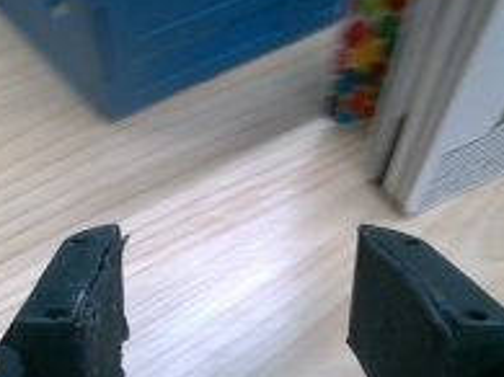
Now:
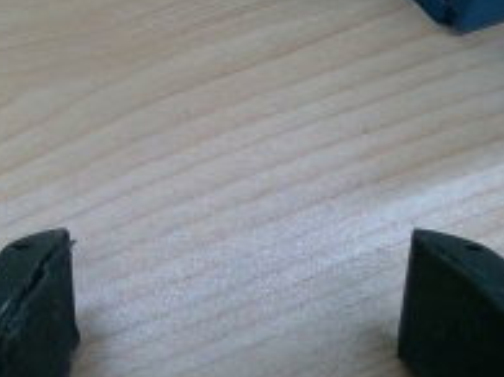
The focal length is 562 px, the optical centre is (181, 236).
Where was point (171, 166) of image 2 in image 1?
out of view
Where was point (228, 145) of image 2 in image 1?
out of view
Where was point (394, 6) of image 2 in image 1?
[65, 109]
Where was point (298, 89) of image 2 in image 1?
out of view
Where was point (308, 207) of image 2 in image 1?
out of view
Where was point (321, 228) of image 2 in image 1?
out of view
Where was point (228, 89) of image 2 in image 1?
out of view
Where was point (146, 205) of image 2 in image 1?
out of view
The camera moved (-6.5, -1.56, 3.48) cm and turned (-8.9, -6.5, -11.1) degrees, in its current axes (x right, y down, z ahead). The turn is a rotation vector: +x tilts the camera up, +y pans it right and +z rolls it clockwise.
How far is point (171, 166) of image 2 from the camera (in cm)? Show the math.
Match in image 1: out of view, so can't triangulate
Depth ≈ 12.6 cm
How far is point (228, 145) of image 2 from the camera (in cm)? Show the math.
Match in image 1: out of view, so can't triangulate
Depth ≈ 12.9 cm
